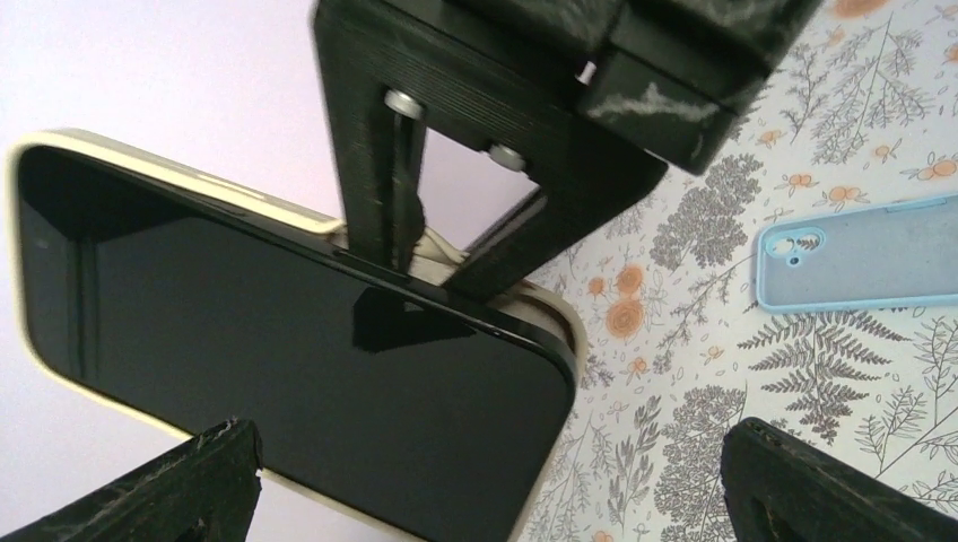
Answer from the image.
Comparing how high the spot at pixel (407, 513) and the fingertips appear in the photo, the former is lower.
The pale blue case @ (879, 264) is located 0.366 m from the end effector's fingertips.
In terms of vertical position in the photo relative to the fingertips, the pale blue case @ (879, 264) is further up.
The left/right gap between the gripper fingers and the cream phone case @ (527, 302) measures 0.009 m to the right.
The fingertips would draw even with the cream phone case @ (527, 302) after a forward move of 0.031 m.
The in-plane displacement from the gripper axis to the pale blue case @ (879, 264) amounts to 0.271 m to the right and 0.067 m down.
